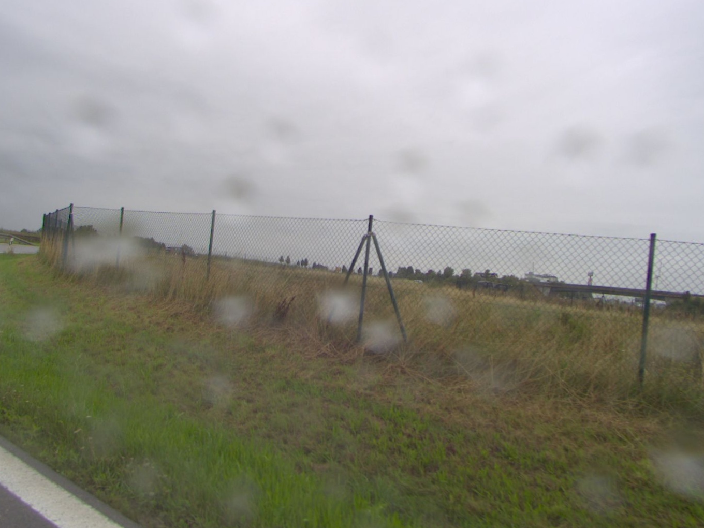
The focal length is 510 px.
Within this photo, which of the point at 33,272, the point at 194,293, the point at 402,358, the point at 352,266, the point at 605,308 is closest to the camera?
the point at 402,358

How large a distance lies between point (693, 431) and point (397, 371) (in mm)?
2974

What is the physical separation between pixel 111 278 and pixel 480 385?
8545 millimetres

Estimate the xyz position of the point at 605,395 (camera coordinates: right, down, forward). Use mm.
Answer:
(2656, 1335, 5513)

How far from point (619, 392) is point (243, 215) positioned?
5907 millimetres

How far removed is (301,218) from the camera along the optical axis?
24.9ft

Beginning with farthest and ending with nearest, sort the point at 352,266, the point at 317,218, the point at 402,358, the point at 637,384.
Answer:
the point at 317,218 → the point at 352,266 → the point at 402,358 → the point at 637,384

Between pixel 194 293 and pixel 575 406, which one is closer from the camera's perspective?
pixel 575 406

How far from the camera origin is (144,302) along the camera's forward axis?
9.48 metres

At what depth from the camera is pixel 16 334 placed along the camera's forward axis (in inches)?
315

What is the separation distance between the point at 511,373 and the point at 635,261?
1729mm

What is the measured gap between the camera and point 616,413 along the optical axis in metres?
5.40

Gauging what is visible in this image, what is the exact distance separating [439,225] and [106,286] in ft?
26.1

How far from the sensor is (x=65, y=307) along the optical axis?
388 inches

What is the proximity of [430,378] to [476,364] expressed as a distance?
559 millimetres

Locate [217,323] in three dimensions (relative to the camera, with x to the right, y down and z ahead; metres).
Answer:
(-2.20, 0.93, 8.17)

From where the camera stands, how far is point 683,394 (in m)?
5.39

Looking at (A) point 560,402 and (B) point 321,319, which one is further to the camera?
(B) point 321,319

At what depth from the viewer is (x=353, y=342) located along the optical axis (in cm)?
676

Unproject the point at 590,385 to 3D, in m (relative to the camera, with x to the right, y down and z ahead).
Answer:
(2.56, 1.26, 5.64)

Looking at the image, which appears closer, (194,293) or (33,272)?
(194,293)

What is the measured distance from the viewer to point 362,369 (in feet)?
21.0

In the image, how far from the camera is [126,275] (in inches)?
418
